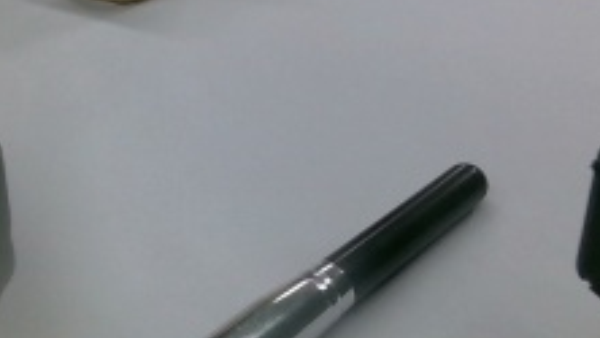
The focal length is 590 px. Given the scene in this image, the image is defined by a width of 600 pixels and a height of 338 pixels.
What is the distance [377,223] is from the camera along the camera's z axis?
208 mm

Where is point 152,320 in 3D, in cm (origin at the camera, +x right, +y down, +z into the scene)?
(-4.9, 5.0, 19.4)

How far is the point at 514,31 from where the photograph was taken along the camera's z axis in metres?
0.346

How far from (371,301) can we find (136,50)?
220 mm

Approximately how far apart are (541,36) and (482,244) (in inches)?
6.79

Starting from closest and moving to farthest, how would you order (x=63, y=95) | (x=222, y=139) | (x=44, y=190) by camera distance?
(x=44, y=190) < (x=222, y=139) < (x=63, y=95)

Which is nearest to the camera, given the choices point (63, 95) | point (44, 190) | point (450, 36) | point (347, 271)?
point (347, 271)

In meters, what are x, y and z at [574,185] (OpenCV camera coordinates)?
(0.106, 0.006, 0.242)

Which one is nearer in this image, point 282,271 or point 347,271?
point 347,271

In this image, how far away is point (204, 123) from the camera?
0.927ft

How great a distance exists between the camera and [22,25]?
37.7 centimetres

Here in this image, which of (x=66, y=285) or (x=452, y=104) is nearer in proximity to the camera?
(x=66, y=285)

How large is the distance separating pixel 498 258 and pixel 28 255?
0.171m

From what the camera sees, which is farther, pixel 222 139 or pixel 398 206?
pixel 222 139

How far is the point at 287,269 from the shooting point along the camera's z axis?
0.211 meters

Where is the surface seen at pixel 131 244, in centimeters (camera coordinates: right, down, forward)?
(-6.4, 2.9, 22.0)

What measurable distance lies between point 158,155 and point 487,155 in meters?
0.144

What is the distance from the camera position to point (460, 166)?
0.760 feet

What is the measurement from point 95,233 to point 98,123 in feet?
0.260

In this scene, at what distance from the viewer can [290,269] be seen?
0.693 ft

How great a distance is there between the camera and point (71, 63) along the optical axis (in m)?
0.334

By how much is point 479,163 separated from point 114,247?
0.498 feet

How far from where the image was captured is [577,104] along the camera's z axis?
0.286m
